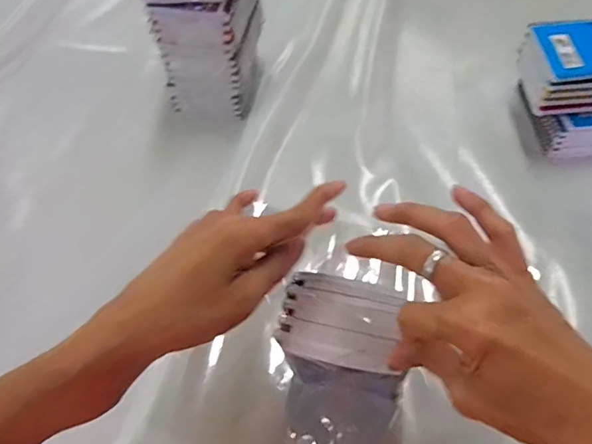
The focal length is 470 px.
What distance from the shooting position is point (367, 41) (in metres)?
0.69

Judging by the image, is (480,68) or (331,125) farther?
(480,68)

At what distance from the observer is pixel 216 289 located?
25.1cm

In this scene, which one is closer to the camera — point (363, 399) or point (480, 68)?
point (363, 399)

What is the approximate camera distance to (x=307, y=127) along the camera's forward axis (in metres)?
0.59

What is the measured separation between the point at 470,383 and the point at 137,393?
0.33m

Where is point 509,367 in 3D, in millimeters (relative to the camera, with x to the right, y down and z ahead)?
(95, 64, 213)

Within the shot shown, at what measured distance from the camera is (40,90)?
680mm

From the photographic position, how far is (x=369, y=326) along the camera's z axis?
0.33 m

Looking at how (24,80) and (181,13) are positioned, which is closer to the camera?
(181,13)

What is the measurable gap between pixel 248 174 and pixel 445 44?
1.194 ft

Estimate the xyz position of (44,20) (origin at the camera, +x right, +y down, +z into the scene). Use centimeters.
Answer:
(-41.2, -33.1, 75.6)

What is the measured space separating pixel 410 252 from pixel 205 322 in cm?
11.3

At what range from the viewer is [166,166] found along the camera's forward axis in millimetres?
576

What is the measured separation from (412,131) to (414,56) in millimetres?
141

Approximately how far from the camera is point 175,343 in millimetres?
251

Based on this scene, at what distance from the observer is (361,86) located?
64.1 centimetres

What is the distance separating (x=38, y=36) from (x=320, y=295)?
669 mm

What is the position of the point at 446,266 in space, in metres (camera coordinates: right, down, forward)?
(0.075, 0.022, 0.236)

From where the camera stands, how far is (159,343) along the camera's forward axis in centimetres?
24.9

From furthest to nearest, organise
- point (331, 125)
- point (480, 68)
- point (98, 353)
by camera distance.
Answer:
1. point (480, 68)
2. point (331, 125)
3. point (98, 353)

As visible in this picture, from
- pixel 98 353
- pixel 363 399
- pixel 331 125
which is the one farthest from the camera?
pixel 331 125

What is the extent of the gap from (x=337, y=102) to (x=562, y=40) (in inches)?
10.26
